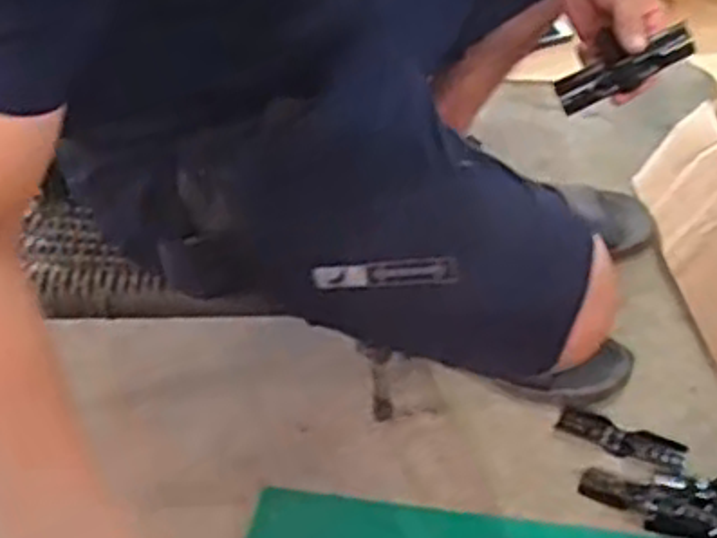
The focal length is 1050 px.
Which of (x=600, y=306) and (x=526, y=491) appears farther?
(x=526, y=491)

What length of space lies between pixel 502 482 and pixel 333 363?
205 millimetres

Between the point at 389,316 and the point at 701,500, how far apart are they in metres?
0.383

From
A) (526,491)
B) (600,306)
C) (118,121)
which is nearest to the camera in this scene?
(600,306)

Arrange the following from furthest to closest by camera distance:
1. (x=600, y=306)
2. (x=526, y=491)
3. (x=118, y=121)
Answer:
1. (x=526, y=491)
2. (x=118, y=121)
3. (x=600, y=306)

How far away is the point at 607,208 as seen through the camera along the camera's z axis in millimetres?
1172

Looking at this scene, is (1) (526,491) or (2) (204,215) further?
(1) (526,491)

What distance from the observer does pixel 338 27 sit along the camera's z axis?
898 mm

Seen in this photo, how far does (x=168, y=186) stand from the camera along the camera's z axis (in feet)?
2.672

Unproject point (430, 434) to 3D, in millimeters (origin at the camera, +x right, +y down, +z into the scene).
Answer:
(72, 162, 1024)

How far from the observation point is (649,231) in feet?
3.838

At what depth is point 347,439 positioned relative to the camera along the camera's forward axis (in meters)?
1.041

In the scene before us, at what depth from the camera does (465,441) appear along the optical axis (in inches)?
39.86

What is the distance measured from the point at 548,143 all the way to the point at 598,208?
0.157 metres

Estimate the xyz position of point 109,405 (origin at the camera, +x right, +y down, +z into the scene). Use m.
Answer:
(-0.245, 0.136, 1.079)

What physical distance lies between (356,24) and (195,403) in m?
0.410

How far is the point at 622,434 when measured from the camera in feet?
3.277

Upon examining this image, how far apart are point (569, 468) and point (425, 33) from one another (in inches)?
17.02

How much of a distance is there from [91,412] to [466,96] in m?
0.501

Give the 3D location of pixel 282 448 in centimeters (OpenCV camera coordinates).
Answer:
(-7.2, 17.7, 105.0)

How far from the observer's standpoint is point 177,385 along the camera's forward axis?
107.1 centimetres

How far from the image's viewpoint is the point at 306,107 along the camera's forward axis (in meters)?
0.779
